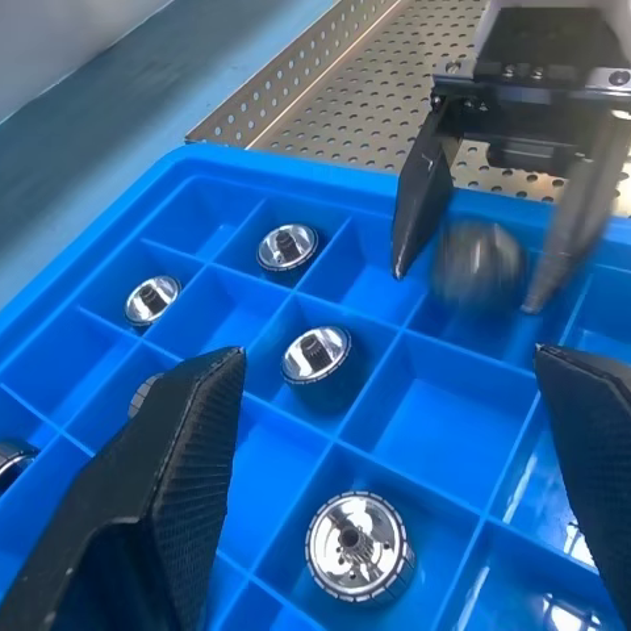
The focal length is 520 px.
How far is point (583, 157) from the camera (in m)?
0.196
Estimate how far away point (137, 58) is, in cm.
55.8
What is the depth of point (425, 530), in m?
0.187
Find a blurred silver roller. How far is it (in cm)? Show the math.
Location: (476, 259)
Opposite edges: (433, 261), (523, 275)
Span in pixels = √((523 − 433)² + (275 − 261)²) = 91 px
True span ≈ 3.6 cm
Distance = focal length × true span ÷ span in pixels = 520 × 3.6 ÷ 91 = 20.6 cm
